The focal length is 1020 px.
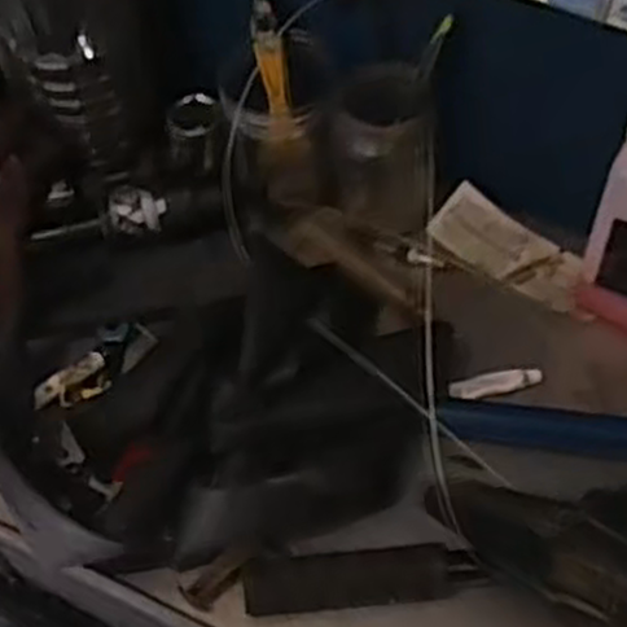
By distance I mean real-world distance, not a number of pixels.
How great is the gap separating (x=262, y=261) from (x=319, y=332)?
69 millimetres

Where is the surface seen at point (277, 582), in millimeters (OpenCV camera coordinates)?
(-22, 166, 618)

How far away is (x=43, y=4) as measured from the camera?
0.757 meters

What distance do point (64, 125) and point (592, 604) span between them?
57.0cm

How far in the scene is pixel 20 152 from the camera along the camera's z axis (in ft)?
2.650

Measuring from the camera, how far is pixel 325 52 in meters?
0.785

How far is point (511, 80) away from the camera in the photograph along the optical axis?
0.721 meters

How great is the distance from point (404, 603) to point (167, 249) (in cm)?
33.2

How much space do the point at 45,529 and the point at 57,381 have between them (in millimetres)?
138

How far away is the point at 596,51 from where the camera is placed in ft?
2.152

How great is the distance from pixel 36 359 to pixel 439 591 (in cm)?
33.7

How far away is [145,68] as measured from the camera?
840mm

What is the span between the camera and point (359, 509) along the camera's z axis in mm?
682

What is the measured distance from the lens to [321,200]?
32.76 inches

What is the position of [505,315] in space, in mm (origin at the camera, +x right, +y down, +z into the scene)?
(142, 3, 759)

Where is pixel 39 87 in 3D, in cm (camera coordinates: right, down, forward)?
(-21.1, -17.1, 81.3)

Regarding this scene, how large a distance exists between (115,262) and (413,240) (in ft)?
0.753

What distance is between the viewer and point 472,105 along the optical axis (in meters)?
0.760
